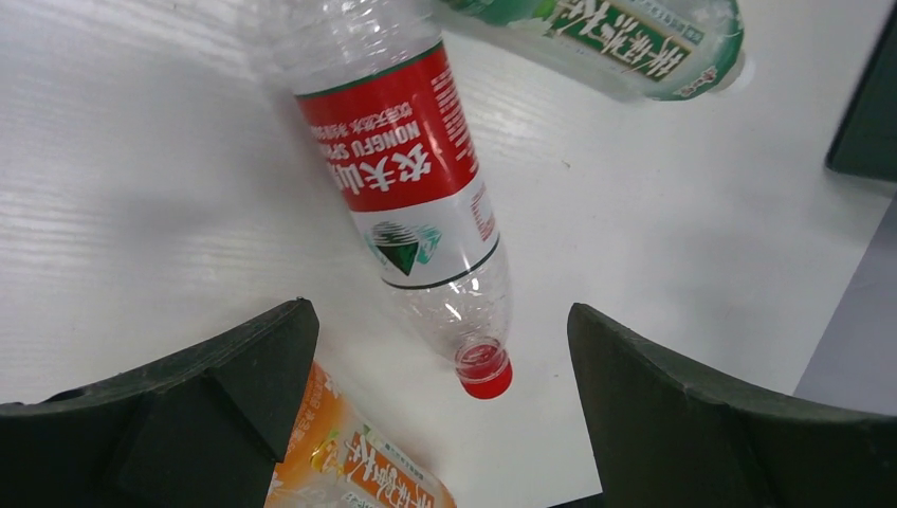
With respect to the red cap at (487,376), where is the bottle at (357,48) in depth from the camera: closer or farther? closer
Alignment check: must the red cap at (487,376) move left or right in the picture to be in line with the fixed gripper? left
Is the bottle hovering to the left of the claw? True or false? True
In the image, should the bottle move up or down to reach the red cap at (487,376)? down
